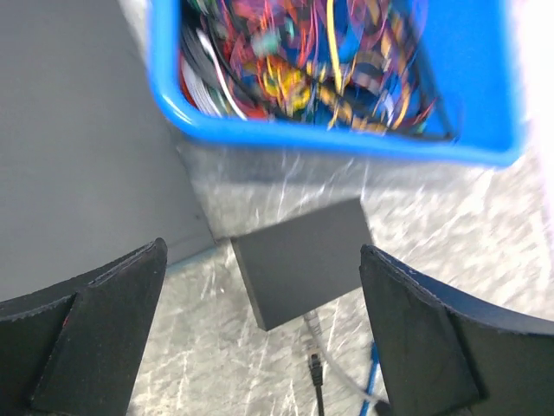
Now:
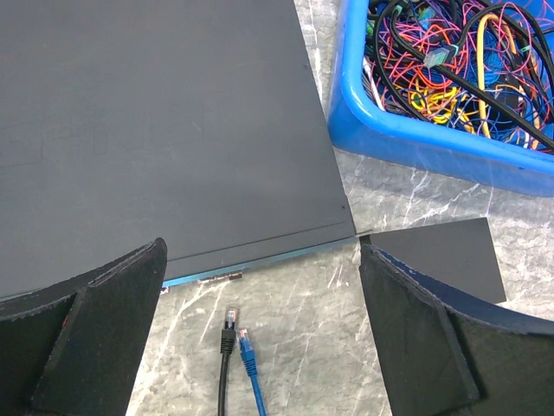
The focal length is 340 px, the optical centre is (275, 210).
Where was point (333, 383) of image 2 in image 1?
[219, 395]
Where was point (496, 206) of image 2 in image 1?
[373, 179]
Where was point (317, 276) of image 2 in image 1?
[187, 289]
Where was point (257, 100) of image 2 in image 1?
[73, 105]
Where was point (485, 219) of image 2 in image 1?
[358, 199]
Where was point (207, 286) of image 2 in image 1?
hidden
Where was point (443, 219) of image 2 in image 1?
[320, 203]
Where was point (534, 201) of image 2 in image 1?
[408, 168]
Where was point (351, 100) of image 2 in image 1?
[167, 108]
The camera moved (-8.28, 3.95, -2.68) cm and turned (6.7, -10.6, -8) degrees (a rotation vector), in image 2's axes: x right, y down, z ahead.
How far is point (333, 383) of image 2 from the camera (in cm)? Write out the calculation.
Same point in image 1: (219, 395)
Lens distortion: small
Without the rotation = (219, 395) rotated by (-6.7, 10.6, 8) degrees = (251, 440)
Parallax in x = 251 − 333 = -82 px
Pixels from centre = 251 − 275 = -24 px
Depth = (focal length × move right − pixels from centre × move ahead) / parallax = (340 × (-8.28) − (-24) × (-2.68)) / (-82) = (-2815.2 − 64.32) / (-82) = -2879.52 / (-82) = 35.1 cm
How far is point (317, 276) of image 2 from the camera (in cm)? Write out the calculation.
Same point in image 1: (187, 289)
Lens distortion: small
Without the rotation = (187, 289) rotated by (-6.7, 10.6, 8) degrees = (237, 320)
Parallax in x = 237 − 317 = -80 px
Pixels from centre = 237 − 275 = -38 px
Depth = (focal length × move right − pixels from centre × move ahead) / parallax = (340 × (-8.28) − (-38) × (-2.68)) / (-80) = (-2815.2 − 101.84) / (-80) = -2917.04 / (-80) = 36.5 cm
